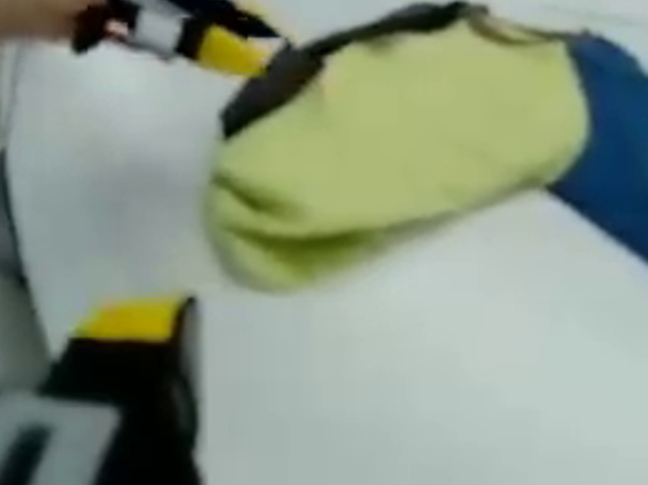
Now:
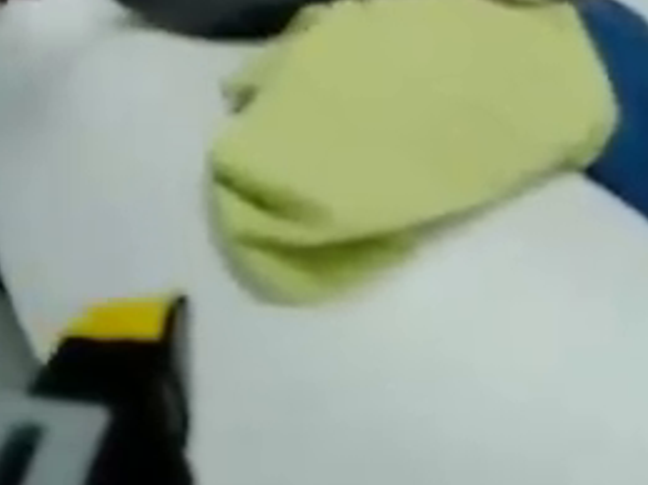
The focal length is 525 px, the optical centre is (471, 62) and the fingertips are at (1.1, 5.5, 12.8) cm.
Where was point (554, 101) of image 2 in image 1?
[529, 126]
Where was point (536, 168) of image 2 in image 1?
[502, 184]
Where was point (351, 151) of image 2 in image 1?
[336, 161]
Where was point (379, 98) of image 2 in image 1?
[371, 121]
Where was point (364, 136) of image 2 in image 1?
[351, 150]
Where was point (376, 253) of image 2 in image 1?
[350, 250]
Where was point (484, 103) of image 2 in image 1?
[465, 127]
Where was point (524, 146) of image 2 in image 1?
[492, 164]
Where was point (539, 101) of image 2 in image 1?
[515, 126]
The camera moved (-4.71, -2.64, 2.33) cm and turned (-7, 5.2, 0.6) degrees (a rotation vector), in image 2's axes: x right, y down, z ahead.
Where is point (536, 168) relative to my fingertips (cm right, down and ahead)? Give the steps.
Match in image 1: (502, 184)
Lens distortion: small
Without the rotation = (502, 184) rotated by (7, -5.2, -0.6) degrees = (455, 118)
Parallax in x = 455 - 536 = -81 px
Pixels from centre = 455 - 471 = -16 px
Depth = (focal length * move right - pixels from centre * move ahead) / parallax = (525 * (-4.71) - (-16) * 2.33) / (-81) = (-2472.75 - (-37.28)) / (-81) = -2435.47 / (-81) = 30.1 cm
Right of the camera ≈ 3.8 cm
Down from the camera ≈ 6.2 cm
Offset = (right, down, depth) - fingertips = (3.8, 6.2, 30.1) - (1.1, 5.5, 12.8) = (2.7, 0.7, 17.3) cm
Between the fingers? no
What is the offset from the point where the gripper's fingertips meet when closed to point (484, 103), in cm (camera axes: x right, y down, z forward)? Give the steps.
Match in image 1: (465, 127)
Lens distortion: small
Without the rotation = (465, 127) rotated by (7, -5.2, -0.6) degrees = (418, 63)
Parallax in x = 418 - 484 = -66 px
Pixels from centre = 418 - 471 = -53 px
Depth = (focal length * move right - pixels from centre * move ahead) / parallax = (525 * (-4.71) - (-53) * 2.33) / (-66) = (-2472.75 - (-123.49)) / (-66) = -2349.26 / (-66) = 35.6 cm
Right of the camera = (x - centre x) * depth / focal length = (484 - 471) * 35.6 / 525 = 0.9 cm
Down from the camera = (y - centre y) * depth / focal length = (103 - 62) * 35.6 / 525 = 2.8 cm
Offset = (right, down, depth) - fingertips = (0.9, 2.8, 35.6) - (1.1, 5.5, 12.8) = (-0.2, -2.7, 22.8) cm
Between the fingers? no
